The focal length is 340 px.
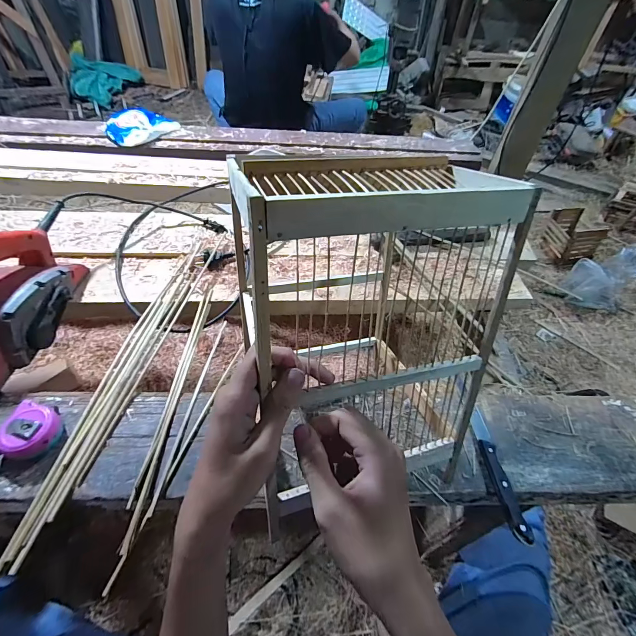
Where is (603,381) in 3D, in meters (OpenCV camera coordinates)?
(1.015, 0.217, 1.193)

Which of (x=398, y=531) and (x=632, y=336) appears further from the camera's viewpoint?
(x=632, y=336)

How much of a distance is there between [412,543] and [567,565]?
931mm

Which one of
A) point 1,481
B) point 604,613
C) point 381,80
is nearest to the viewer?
point 1,481

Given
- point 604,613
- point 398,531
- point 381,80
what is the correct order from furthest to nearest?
point 381,80
point 604,613
point 398,531

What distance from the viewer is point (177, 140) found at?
929 millimetres

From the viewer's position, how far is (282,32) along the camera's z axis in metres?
1.185

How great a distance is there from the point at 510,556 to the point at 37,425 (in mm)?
760

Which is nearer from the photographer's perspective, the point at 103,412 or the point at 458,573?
the point at 103,412

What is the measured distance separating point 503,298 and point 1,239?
637 millimetres

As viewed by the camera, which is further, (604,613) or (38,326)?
(604,613)

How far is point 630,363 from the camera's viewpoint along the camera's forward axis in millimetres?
1264

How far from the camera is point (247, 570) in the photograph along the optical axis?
813 mm

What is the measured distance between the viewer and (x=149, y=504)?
0.404m

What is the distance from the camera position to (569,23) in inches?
35.11

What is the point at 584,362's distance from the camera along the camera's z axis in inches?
48.86

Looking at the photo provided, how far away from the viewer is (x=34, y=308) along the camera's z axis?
19.76 inches

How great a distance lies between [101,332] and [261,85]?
1086 mm

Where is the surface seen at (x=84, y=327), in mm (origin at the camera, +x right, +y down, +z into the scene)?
(-681, 17, 1036)

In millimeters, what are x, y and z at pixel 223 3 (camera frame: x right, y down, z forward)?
(-340, -1145, 1141)

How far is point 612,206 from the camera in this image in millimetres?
1831

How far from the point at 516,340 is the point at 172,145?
4.390 ft

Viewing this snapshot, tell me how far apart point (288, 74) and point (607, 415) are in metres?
1.486
